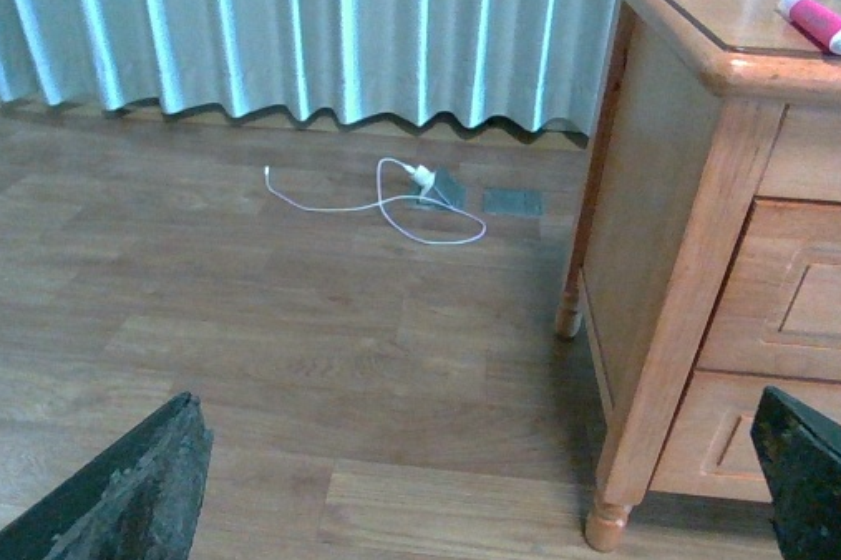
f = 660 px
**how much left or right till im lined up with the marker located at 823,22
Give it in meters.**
right by 0.248

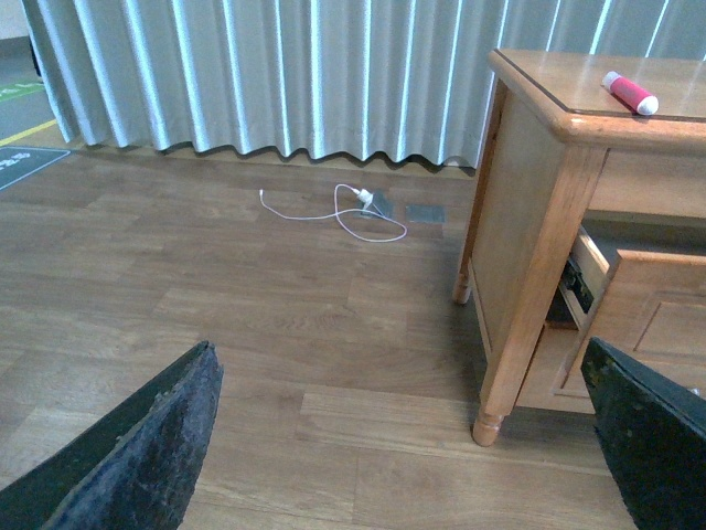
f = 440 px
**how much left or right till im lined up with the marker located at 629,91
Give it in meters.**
right by 0.249

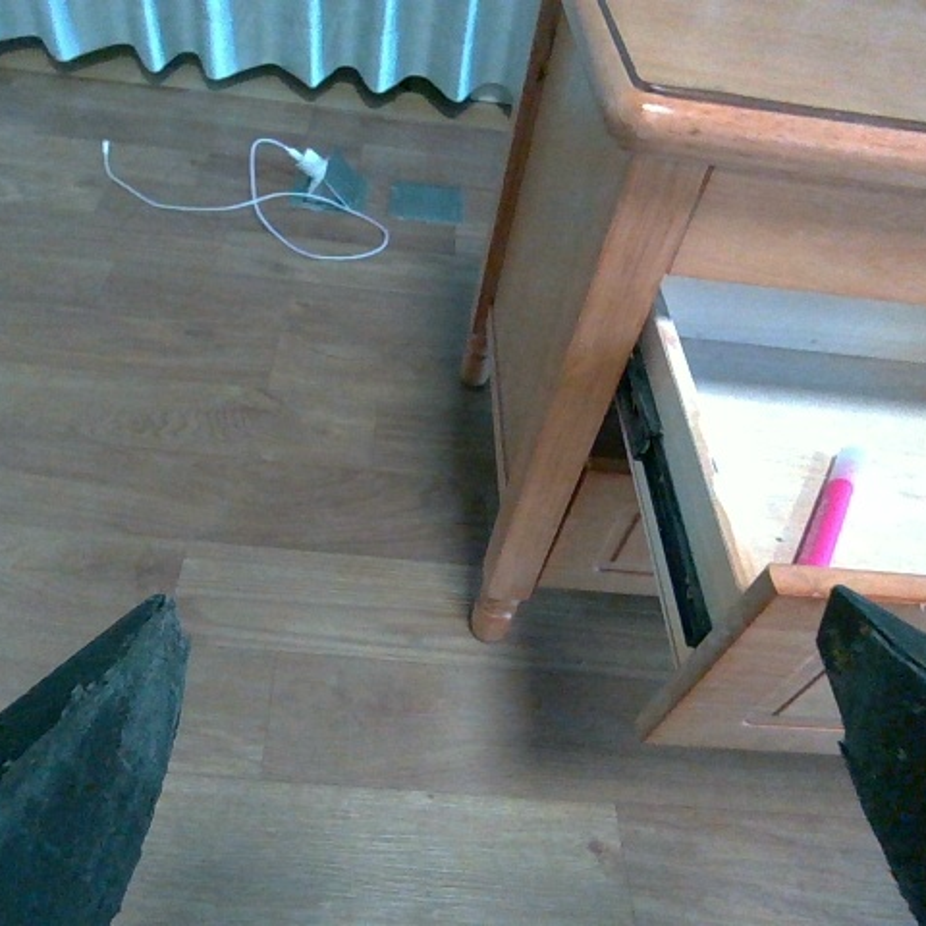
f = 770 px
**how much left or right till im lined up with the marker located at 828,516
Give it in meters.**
right by 0.230

